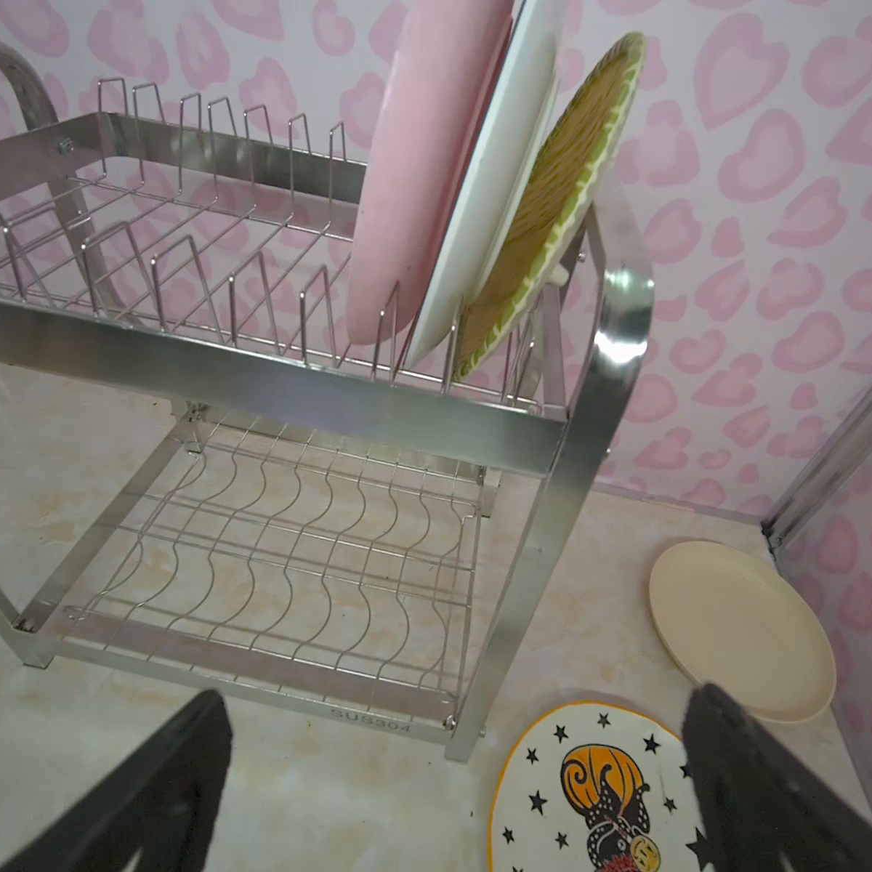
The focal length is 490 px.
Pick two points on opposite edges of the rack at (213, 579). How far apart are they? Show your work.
Actual size: about 52.3 cm
Opposite edges: (98, 662), (226, 99)
Size in pixels = sqrt((226 - 98)^2 + (662 - 99)^2) = 577 px
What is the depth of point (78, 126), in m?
0.360
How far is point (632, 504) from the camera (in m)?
0.678
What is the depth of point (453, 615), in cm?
52.1
